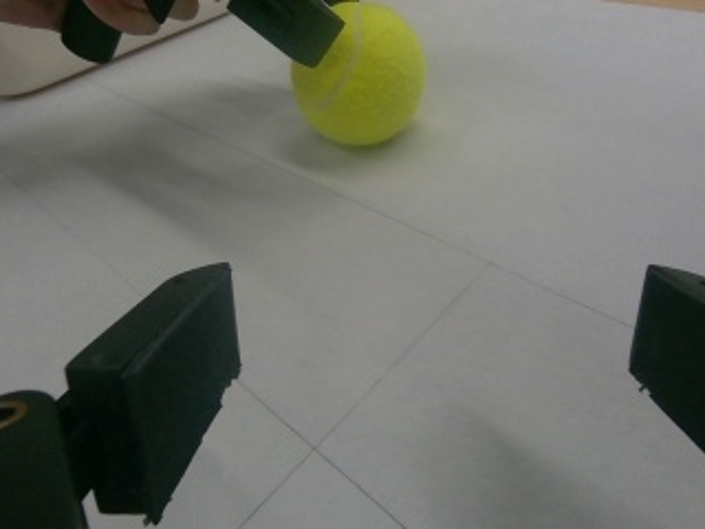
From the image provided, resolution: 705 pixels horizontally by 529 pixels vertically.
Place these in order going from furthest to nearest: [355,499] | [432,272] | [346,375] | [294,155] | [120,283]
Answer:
[294,155] > [120,283] > [432,272] > [346,375] > [355,499]

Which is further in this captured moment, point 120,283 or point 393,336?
point 120,283

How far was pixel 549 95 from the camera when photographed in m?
0.264

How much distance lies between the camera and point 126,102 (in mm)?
333

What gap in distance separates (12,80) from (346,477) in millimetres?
364

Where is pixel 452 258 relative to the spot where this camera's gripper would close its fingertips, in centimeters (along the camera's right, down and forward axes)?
(2.1, -0.9, 7.2)

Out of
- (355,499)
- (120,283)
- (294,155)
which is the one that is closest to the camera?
(355,499)

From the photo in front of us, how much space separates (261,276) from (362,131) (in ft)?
0.279

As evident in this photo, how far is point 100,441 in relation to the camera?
6.5cm

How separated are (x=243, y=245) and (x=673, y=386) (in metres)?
0.166

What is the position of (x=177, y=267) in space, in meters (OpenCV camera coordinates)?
(-0.072, 0.001, 0.204)

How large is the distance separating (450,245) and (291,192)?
85mm

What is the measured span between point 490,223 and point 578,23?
23.9 cm

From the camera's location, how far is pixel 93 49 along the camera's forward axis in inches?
10.16

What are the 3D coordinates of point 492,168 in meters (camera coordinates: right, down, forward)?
(0.066, -0.045, 0.222)

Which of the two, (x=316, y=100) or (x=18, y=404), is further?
(x=316, y=100)

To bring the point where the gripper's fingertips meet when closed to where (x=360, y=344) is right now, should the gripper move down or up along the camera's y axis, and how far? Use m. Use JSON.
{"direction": "down", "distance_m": 0.021}

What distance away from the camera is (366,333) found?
164 millimetres

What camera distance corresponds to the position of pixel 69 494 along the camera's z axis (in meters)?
0.050

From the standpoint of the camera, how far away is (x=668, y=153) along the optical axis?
21.1cm

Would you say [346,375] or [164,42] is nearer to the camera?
[346,375]

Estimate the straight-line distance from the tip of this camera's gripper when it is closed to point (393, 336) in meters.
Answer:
0.054

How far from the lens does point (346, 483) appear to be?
0.129 m

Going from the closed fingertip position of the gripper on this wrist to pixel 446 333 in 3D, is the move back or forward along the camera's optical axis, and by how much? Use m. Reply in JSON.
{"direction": "forward", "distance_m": 0.048}

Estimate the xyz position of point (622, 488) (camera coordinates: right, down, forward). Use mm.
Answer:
(68, 57, 116)

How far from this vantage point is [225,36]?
40.9 cm

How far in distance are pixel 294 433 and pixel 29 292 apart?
138mm
